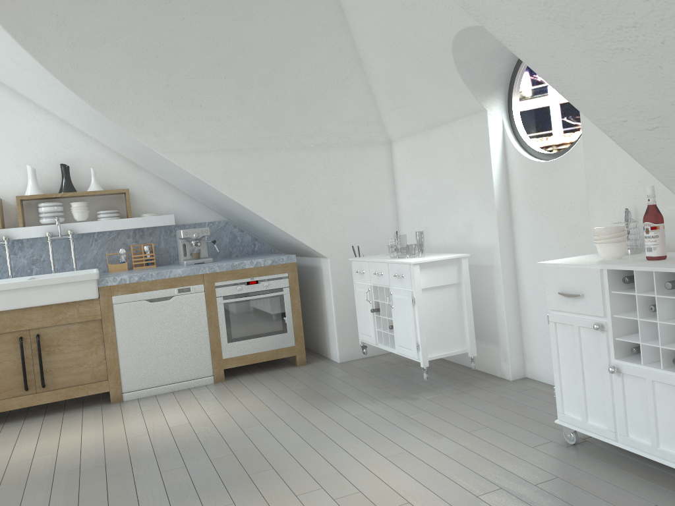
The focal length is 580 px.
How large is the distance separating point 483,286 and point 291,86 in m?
2.06

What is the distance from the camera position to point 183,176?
4858 mm

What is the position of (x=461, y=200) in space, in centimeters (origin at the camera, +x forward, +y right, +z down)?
(437, 92, -26)

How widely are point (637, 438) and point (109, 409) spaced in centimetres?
351

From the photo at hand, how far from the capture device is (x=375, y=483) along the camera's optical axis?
106 inches

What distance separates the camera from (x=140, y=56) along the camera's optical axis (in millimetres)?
3866

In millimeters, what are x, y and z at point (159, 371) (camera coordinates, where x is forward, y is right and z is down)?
(4603, -1400, 1075)

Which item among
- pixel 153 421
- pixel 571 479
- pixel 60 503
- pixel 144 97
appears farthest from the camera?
pixel 144 97

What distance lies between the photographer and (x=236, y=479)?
2.89 meters

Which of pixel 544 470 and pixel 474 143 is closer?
pixel 544 470

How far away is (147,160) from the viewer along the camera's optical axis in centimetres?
498

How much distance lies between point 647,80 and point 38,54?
11.8ft

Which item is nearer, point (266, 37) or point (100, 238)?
point (266, 37)

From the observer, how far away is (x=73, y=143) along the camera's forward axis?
525cm

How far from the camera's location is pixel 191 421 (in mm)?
3856

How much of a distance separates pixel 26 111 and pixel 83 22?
6.63ft

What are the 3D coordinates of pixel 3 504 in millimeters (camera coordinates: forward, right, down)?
(2868, -1639, 1320)

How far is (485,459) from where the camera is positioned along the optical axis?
2.83 m

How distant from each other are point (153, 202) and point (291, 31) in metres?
2.34

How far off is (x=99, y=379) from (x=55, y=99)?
2.19 metres

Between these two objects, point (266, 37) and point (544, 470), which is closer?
point (544, 470)

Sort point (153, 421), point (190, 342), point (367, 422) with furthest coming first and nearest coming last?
point (190, 342)
point (153, 421)
point (367, 422)

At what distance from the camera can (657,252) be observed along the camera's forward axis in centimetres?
255
